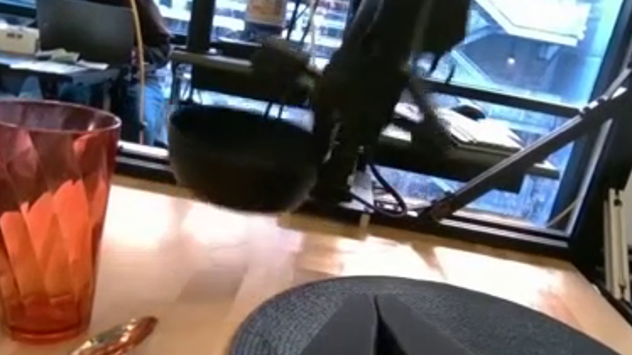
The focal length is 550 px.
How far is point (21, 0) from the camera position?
10.624 feet

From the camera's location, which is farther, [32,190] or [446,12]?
[446,12]

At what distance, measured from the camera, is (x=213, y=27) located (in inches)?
43.73

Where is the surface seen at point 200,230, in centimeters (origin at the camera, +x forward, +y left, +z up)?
(63.8, 13.6, -6.3)

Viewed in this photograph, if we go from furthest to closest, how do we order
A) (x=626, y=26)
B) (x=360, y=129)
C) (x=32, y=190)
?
(x=626, y=26)
(x=360, y=129)
(x=32, y=190)

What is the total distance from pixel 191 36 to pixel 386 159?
0.452 m

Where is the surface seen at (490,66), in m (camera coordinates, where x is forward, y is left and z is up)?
(3.391, -1.057, 0.664)

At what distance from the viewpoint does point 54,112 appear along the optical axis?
15.90 inches

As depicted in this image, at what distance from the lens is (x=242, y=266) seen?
0.566m

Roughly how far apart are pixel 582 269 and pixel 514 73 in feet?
9.428

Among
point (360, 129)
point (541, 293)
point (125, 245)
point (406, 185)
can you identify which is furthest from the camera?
point (406, 185)

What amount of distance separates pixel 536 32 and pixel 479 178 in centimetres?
292.2

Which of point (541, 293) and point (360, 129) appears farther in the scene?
point (541, 293)

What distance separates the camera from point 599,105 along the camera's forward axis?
2.339ft

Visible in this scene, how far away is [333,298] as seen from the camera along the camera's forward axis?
52.5cm

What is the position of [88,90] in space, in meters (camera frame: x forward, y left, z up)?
(2.302, 0.952, 0.361)

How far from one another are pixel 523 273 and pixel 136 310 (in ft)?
1.594

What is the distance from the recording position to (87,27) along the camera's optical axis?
7.460 feet

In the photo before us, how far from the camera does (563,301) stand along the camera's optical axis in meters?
0.628

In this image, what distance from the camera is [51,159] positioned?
344 millimetres

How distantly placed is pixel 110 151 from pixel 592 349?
462 millimetres

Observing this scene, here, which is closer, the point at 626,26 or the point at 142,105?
the point at 142,105

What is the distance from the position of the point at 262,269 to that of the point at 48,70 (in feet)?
5.596
